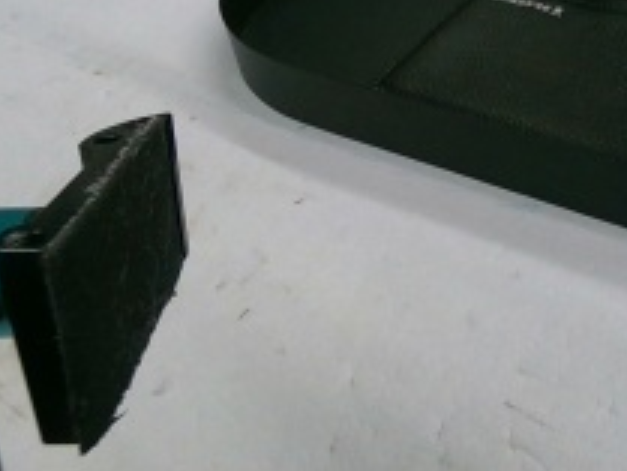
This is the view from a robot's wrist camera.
**Tell me how far into the scene pixel column 124, row 331 sits, measured from the camera. Report lengths in cm. Leave out the unit.**
9.2

**What is the distance between the camera and pixel column 520, row 55? Report lengths in cm. Leave out the unit.**
24.2

**Quick sanity check: pixel column 265, row 202 more than 10 centimetres out from the camera? Reply YES or NO.**
YES.

**Straight-line distance, pixel column 307, row 304 to pixel column 70, row 253? Report lengths in cm. Leave out the unit.**
13.0

**Hey, which is nearer the camera, pixel column 202, row 241 or pixel column 154, row 379?**
pixel column 154, row 379

